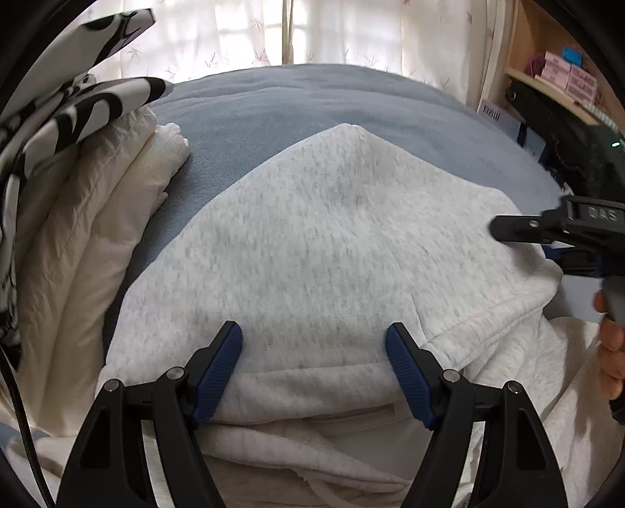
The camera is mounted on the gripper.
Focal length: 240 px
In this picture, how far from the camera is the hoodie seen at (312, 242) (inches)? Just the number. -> 4.8
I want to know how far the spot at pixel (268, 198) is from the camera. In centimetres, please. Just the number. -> 13.1
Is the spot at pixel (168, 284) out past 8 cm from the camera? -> Yes.
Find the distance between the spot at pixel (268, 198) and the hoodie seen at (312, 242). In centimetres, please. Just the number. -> 3.7
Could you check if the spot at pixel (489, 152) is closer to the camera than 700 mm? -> Yes.
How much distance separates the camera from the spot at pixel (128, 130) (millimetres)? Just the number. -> 105
